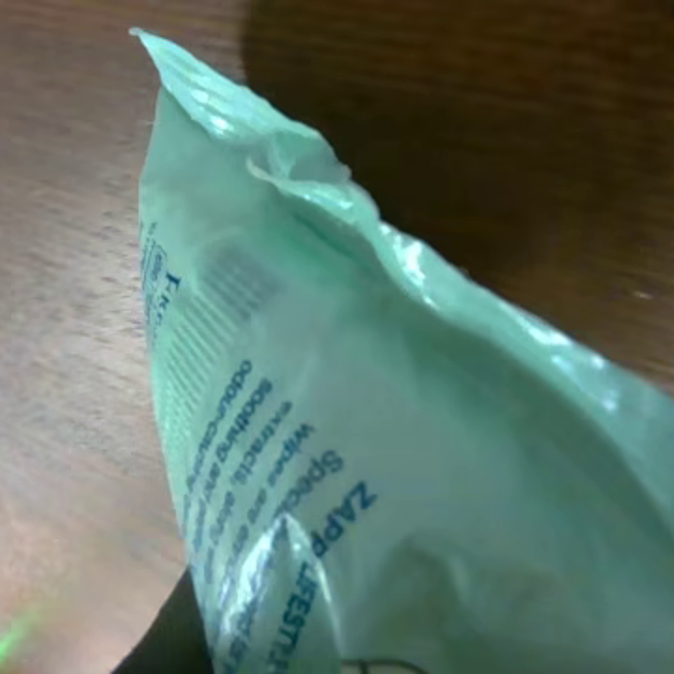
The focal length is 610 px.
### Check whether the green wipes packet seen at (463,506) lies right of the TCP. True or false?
true

